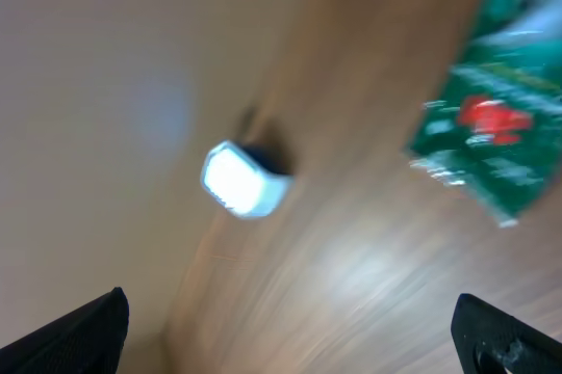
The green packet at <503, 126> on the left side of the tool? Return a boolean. False
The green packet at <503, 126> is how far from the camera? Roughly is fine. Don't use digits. Thirty-one centimetres
